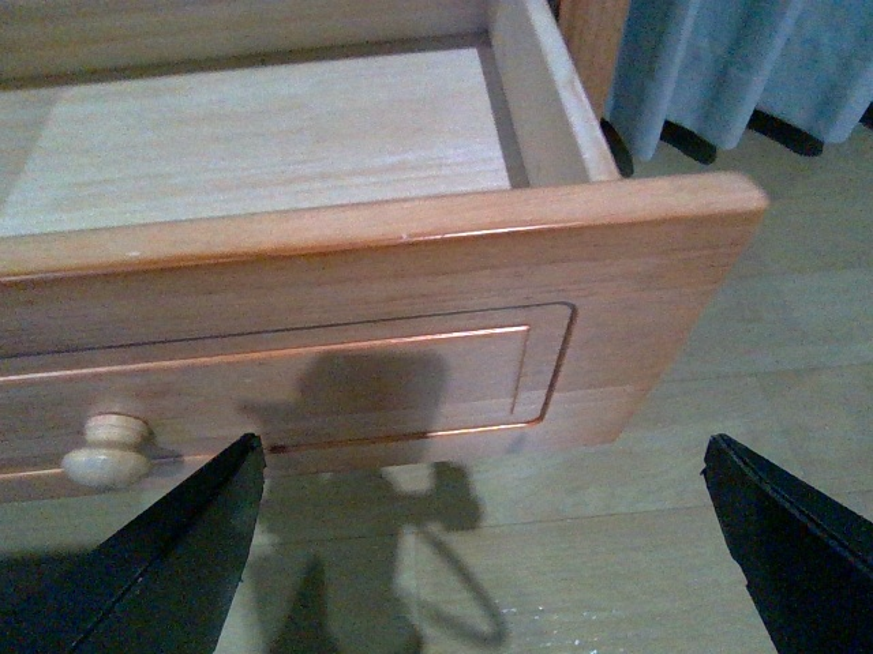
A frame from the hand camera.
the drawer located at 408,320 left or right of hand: left
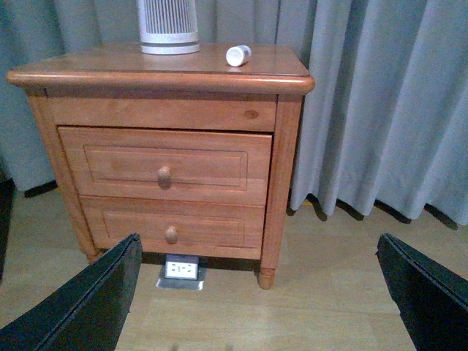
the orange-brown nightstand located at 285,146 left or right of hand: right
